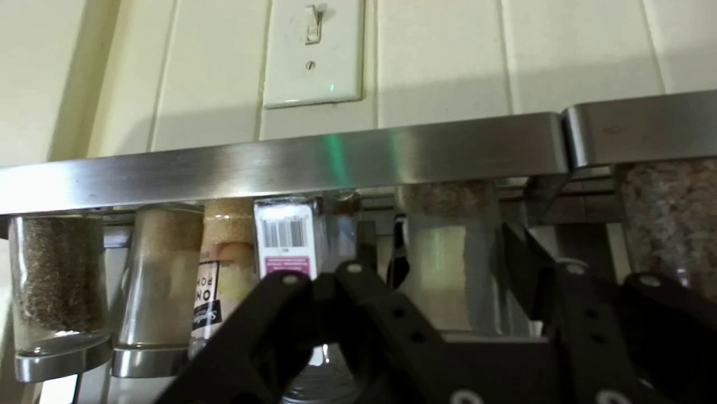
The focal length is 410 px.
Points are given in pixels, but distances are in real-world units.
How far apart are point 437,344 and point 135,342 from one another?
177 mm

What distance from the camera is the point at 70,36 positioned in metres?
0.316

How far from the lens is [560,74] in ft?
0.809

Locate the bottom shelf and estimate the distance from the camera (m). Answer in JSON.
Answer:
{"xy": [279, 166], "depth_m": 0.170}

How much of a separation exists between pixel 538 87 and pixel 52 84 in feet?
1.115

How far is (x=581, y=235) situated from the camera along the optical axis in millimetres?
218

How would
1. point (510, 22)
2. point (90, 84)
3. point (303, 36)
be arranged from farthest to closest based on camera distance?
point (90, 84) > point (303, 36) > point (510, 22)

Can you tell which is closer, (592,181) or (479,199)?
(479,199)

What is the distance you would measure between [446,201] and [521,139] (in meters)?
0.036

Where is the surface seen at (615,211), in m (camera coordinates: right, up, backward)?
(0.133, -0.004, -0.216)

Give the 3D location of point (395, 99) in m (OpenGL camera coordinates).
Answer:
(0.022, 0.067, -0.265)

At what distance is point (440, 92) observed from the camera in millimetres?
260

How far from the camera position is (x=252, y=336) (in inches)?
3.68

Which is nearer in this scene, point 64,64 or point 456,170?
point 456,170

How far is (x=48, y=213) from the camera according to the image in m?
0.197

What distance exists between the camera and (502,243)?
163 mm

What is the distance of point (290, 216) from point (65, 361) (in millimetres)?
152

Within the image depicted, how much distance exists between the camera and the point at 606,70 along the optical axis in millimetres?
242
